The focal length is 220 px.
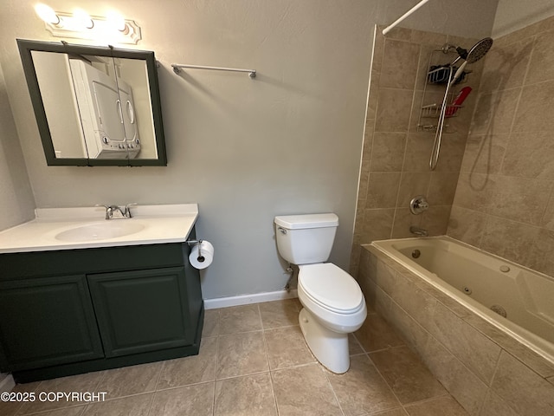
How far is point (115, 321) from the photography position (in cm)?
118

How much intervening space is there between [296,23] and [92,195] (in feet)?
5.50

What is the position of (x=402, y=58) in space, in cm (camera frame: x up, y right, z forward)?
(104, 87, 153)

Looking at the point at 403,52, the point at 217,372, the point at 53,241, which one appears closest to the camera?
the point at 53,241

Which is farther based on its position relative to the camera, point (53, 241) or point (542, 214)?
point (542, 214)

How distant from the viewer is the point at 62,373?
3.99 ft

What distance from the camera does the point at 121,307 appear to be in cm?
117

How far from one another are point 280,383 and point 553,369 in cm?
114

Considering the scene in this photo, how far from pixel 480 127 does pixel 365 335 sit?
178 centimetres

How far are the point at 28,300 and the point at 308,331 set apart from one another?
59.5 inches

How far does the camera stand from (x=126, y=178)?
1400 millimetres

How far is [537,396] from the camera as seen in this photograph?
827 millimetres

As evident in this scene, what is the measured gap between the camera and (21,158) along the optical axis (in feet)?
4.16

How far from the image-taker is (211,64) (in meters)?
1.34

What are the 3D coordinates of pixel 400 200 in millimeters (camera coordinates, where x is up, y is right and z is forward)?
(61, 1019, 1812)

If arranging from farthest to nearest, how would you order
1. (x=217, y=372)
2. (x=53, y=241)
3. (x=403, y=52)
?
(x=403, y=52) → (x=217, y=372) → (x=53, y=241)

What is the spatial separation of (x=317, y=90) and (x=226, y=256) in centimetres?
135

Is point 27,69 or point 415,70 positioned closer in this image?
point 27,69

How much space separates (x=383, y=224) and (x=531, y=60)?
4.50 ft

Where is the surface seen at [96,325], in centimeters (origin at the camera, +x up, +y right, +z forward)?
(-62, -96, 117)

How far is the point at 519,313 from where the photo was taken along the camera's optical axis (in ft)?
4.56

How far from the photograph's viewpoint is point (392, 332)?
5.08ft

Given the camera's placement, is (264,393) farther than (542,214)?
No
